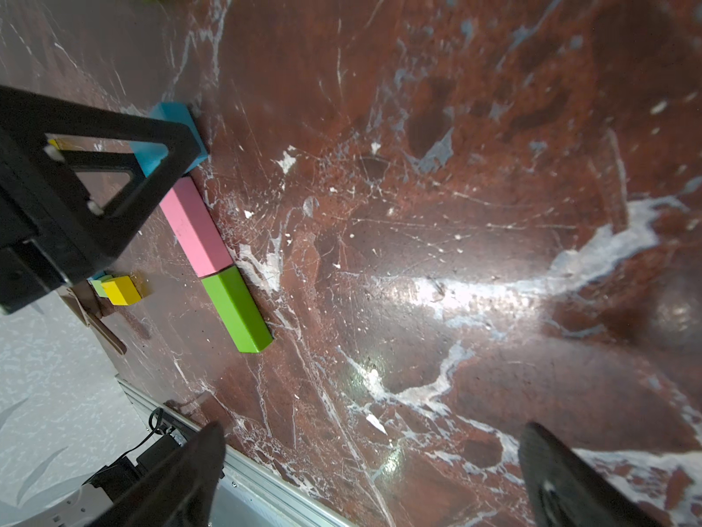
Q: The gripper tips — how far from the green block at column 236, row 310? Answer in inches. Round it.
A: ~6 in
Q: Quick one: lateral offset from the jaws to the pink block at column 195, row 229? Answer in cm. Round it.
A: 12 cm to the left
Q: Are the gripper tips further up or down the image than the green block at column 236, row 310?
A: down
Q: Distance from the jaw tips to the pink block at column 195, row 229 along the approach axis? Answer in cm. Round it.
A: ~12 cm
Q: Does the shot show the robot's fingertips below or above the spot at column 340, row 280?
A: below
